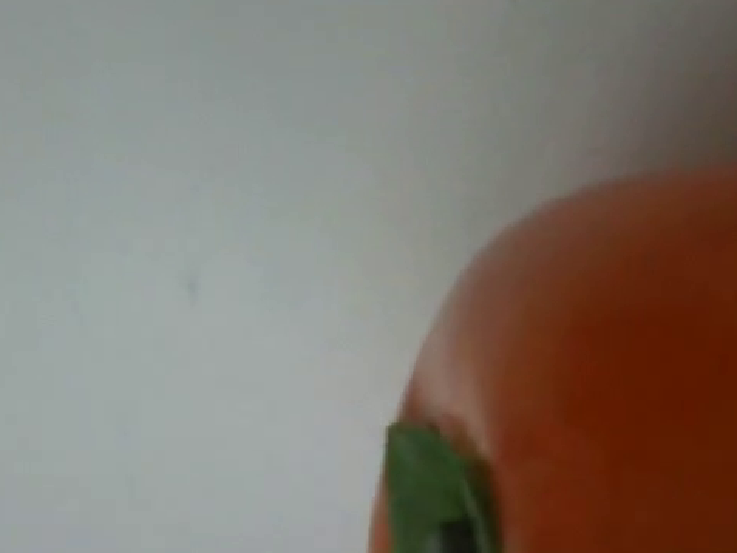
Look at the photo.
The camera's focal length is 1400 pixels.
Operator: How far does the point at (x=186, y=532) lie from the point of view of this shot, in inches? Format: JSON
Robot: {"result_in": 7.2}
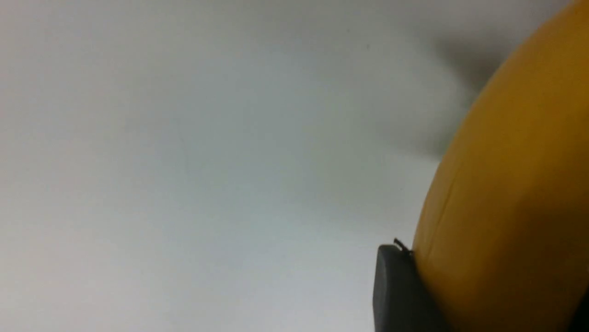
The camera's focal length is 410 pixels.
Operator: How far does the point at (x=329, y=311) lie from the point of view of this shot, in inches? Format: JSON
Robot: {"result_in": 9.1}
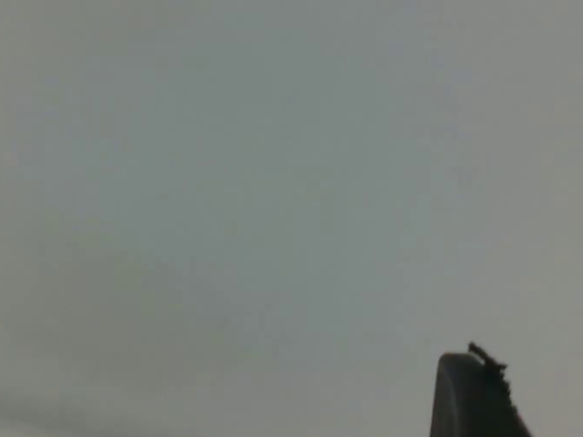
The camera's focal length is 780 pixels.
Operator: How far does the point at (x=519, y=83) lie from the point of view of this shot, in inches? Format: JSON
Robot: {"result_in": 25.2}
